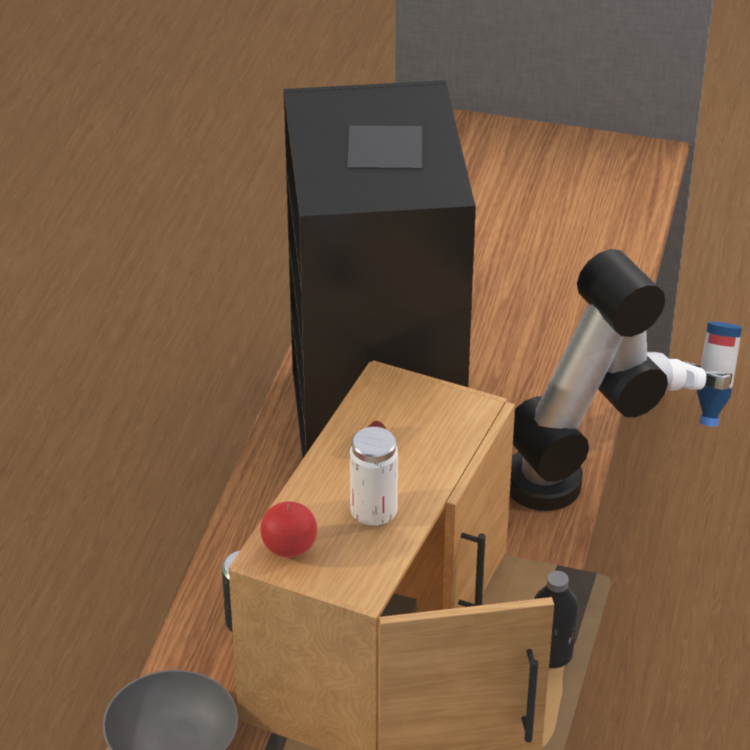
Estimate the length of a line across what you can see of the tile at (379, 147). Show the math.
True size ≈ 10.6 cm
Edge pixels: (349, 147), (421, 147)
Size in pixels = 421 - 349 = 72 px
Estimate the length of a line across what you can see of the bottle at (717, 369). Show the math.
True size ≈ 17.0 cm
Edge pixels: (708, 425), (725, 323)
Size in pixels = sqrt((725 - 708)^2 + (425 - 323)^2) = 103 px
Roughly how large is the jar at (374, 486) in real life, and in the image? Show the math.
True size ≈ 13.9 cm
Edge pixels: (374, 427), (374, 525)
Size in pixels = 525 - 427 = 98 px
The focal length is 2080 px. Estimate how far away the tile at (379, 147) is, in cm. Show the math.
Depth = focal length * true size / size in pixels = 2080 * 10.6 / 72 = 306.2 cm
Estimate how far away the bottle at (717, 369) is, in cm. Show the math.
Depth = focal length * true size / size in pixels = 2080 * 17.0 / 103 = 343.3 cm
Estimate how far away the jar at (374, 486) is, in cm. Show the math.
Depth = focal length * true size / size in pixels = 2080 * 13.9 / 98 = 295.0 cm
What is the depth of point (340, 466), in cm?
289.8
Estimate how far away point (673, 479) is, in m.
4.235
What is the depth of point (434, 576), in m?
3.147
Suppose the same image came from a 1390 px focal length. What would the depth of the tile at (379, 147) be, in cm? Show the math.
Depth = focal length * true size / size in pixels = 1390 * 10.6 / 72 = 204.6 cm
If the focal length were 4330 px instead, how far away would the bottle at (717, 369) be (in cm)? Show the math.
Depth = focal length * true size / size in pixels = 4330 * 17.0 / 103 = 714.7 cm
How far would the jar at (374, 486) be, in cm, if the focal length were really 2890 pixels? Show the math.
Depth = focal length * true size / size in pixels = 2890 * 13.9 / 98 = 409.9 cm
